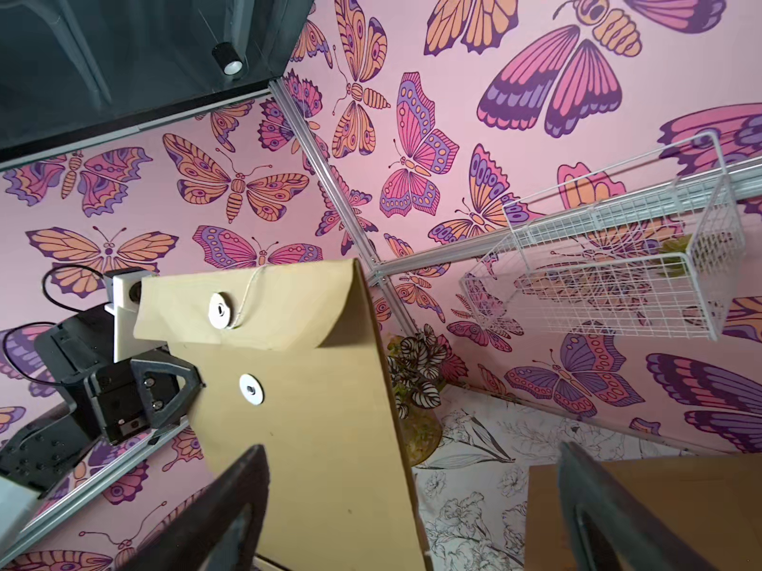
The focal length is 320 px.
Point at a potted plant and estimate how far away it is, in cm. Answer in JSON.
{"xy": [416, 355], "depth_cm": 71.7}
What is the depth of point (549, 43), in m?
0.403
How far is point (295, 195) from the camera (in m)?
0.877
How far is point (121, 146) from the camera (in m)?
0.688
